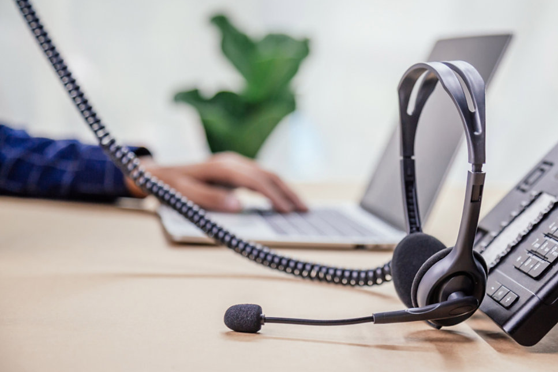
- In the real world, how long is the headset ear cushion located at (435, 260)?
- 4.8 cm
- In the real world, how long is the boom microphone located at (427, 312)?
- 16.3 cm
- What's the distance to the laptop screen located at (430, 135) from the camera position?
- 90.8 cm
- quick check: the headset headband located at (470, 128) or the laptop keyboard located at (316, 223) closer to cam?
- the headset headband
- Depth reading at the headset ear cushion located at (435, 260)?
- 61.2 cm
